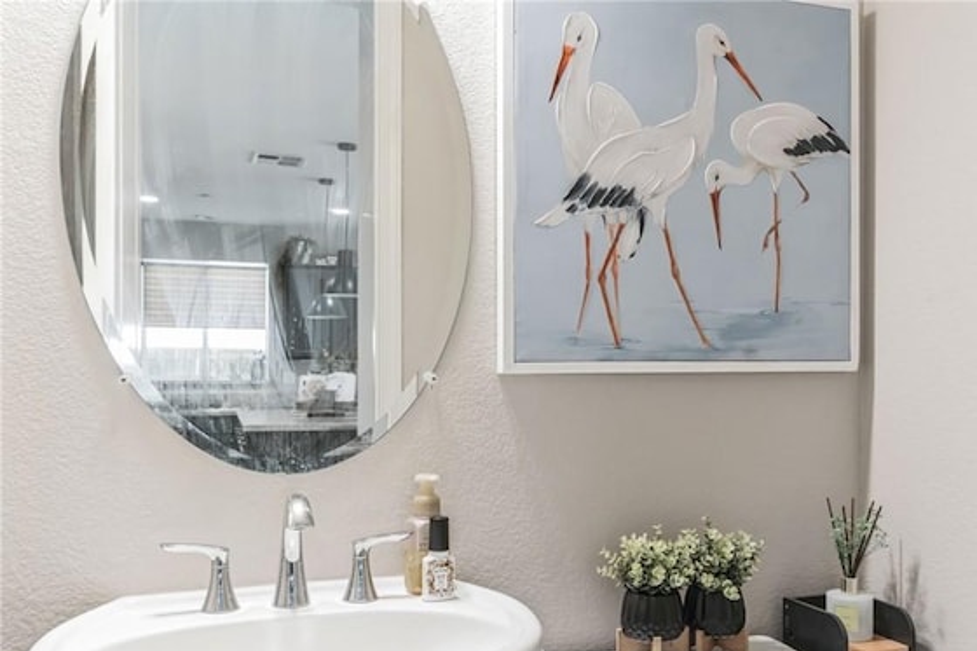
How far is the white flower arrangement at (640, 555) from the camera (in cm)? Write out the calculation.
Edges: (597, 567), (694, 567)
Physical size ≈ 14.7 cm
Size in pixels = 694 - 597 = 97 px
Focal length ≈ 1000 px
Distance = focal length × physical size / size in pixels = 1000 × 14.7 / 97 = 151.5 cm
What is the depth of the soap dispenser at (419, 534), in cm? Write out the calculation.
Edges: (430, 473), (412, 594)
Physical size ≈ 18.3 cm
Size in pixels = √((430 - 412)² + (594 - 473)²) = 122 px
Distance = focal length × physical size / size in pixels = 1000 × 18.3 / 122 = 150.0 cm
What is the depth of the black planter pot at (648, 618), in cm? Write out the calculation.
Edges: (620, 615), (683, 615)
Physical size ≈ 9.7 cm
Size in pixels = 683 - 620 = 63 px
Distance = focal length × physical size / size in pixels = 1000 × 9.7 / 63 = 154.0 cm
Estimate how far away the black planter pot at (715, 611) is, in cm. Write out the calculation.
Edges: (684, 611), (746, 611)
Physical size ≈ 9.6 cm
Size in pixels = 746 - 684 = 62 px
Distance = focal length × physical size / size in pixels = 1000 × 9.6 / 62 = 154.8 cm
